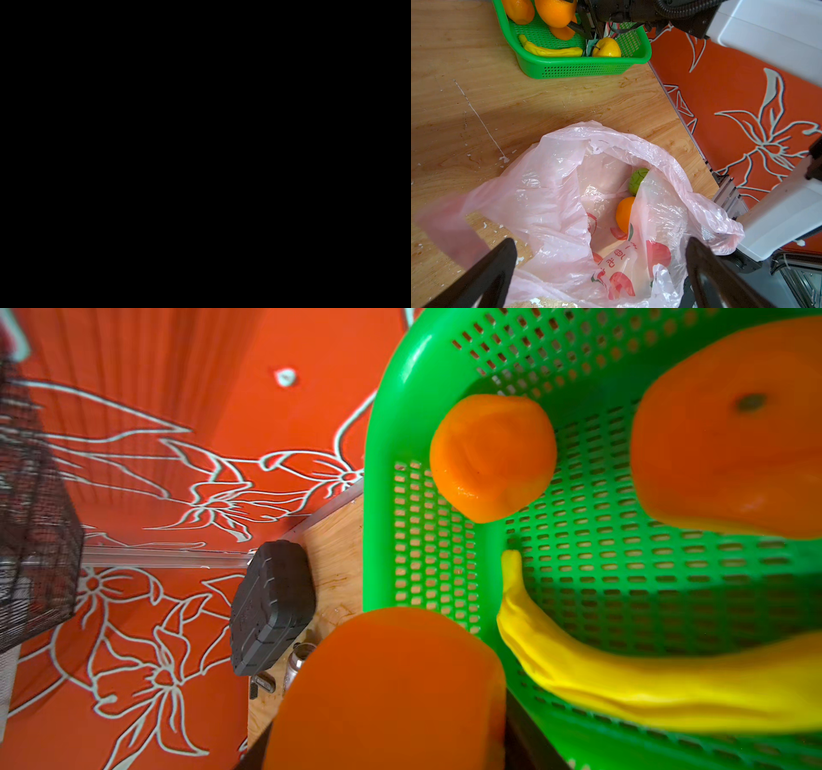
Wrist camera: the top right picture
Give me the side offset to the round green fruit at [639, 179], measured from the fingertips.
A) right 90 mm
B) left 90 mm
A

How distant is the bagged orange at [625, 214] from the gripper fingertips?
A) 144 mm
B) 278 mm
B

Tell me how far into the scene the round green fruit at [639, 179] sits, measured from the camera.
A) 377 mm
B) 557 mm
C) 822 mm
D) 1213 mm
A

